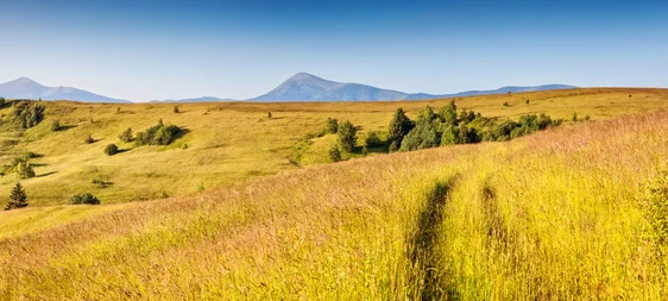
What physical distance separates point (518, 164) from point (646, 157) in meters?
2.93

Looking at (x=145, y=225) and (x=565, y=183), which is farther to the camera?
(x=145, y=225)

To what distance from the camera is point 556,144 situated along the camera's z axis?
31.2 feet

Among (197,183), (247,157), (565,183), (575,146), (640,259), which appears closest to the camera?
(640,259)

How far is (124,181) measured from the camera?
66.1m

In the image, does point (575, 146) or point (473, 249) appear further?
point (575, 146)

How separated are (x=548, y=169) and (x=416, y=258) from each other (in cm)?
460

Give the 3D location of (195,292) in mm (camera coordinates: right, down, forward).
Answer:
(-1480, 1512, 3711)

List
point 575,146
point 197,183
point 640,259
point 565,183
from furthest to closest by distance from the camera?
1. point 197,183
2. point 575,146
3. point 565,183
4. point 640,259

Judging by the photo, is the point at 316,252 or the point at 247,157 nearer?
the point at 316,252

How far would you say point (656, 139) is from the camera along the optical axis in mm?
6572

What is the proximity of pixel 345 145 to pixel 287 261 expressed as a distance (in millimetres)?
72099

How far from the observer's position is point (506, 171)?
815 centimetres

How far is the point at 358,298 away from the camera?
292 cm

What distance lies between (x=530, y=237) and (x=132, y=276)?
5.31 m

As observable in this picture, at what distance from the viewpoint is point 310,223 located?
5.07m

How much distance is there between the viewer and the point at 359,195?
616cm

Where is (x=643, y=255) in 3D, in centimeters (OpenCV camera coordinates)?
(281, 95, 321)

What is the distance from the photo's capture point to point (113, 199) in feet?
188

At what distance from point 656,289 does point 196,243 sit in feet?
20.9

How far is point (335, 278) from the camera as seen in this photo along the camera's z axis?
3186 mm

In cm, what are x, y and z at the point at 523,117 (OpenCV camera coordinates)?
(3876, -679, 7175)

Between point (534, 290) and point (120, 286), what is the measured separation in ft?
15.9
